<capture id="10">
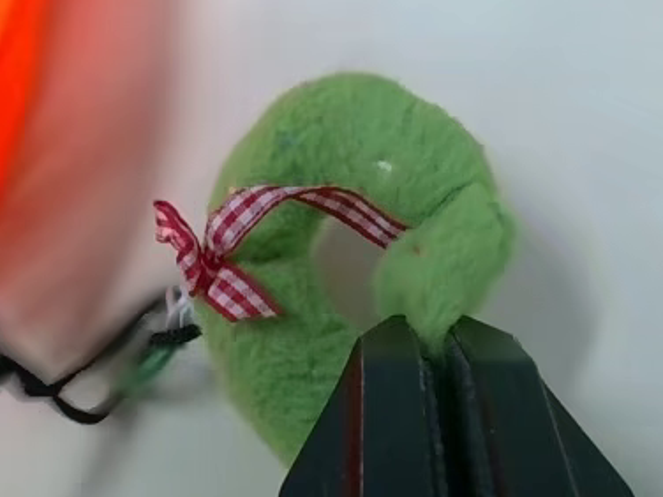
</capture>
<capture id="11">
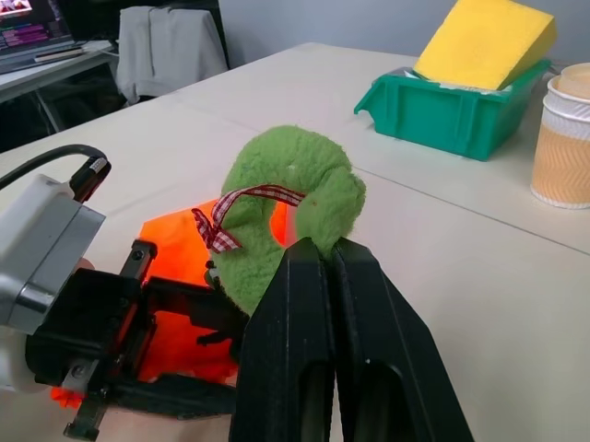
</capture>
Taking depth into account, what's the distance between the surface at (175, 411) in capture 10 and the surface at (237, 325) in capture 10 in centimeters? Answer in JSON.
{"estimate_cm": 3.0}
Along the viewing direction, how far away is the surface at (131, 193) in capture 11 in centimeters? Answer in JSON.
{"estimate_cm": 42.0}
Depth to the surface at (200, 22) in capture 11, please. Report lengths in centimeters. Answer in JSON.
{"estimate_cm": 103.8}
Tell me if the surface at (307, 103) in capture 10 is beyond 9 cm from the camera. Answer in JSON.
{"estimate": true}
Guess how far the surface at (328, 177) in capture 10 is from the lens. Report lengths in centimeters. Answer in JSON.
{"estimate_cm": 11.1}
